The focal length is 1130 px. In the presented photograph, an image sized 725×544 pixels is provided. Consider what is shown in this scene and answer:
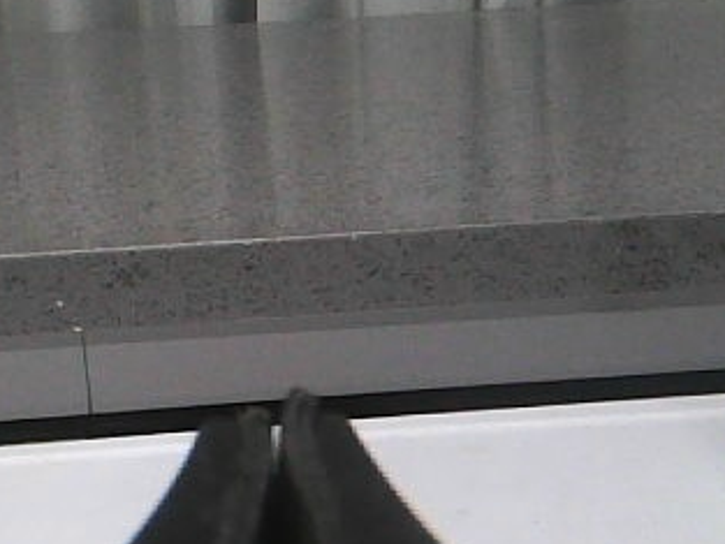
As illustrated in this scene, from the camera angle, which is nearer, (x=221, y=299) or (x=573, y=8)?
(x=221, y=299)

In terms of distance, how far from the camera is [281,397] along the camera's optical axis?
1.819 ft

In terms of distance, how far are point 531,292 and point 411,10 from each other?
2.132 ft

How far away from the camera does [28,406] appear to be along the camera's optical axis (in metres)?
0.53

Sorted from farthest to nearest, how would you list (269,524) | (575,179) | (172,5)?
(172,5) > (575,179) > (269,524)

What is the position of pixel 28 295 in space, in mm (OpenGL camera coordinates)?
(-151, -11, -505)

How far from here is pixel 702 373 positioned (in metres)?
0.57

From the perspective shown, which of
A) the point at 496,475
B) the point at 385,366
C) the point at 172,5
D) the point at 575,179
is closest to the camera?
the point at 496,475

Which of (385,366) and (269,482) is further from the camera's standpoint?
(385,366)

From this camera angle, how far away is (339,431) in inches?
4.58

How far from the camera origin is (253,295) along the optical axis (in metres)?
0.52

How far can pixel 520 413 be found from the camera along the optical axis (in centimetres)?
55.8

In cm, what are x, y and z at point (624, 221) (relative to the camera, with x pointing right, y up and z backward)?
(11.8, 2.3, -52.9)

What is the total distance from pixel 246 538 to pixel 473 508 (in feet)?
1.31

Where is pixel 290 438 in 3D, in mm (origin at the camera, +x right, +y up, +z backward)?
(-7, -17, -117)

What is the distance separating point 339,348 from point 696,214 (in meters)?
0.17

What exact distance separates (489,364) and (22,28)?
2.473ft

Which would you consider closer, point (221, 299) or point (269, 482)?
point (269, 482)

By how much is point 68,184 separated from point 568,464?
0.30 meters

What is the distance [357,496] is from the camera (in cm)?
10.1

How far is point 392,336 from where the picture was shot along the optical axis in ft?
1.76

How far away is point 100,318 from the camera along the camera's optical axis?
514 mm

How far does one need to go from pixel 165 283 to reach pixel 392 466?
5.16 inches
